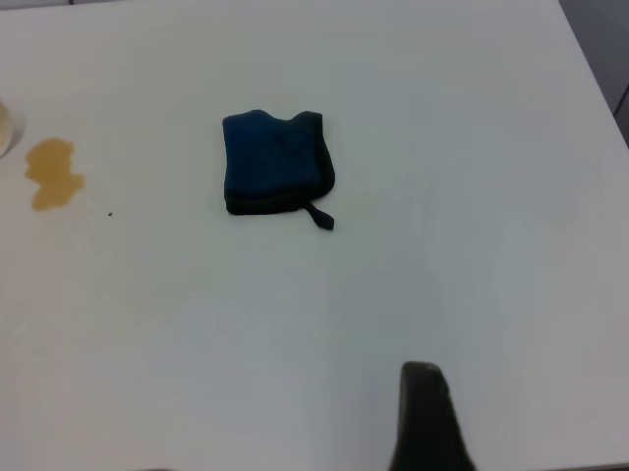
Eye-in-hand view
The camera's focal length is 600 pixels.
Out of the spot at pixel 299,368 and the spot at pixel 364,211, which one is the farther away?
Answer: The spot at pixel 364,211
What distance is the spot at pixel 532,186 from the camera at? [centimetres] Roughly is fine. Don't use digits.
Answer: Fifty-nine centimetres
How far does the spot at pixel 462,141 sit from the spot at pixel 535,274? [centimetres] Roughly is fine. Don't use digits.
Answer: Seventeen centimetres
Would you say the spot at pixel 462,141 lies more than 30 centimetres from where the camera is?
Answer: Yes
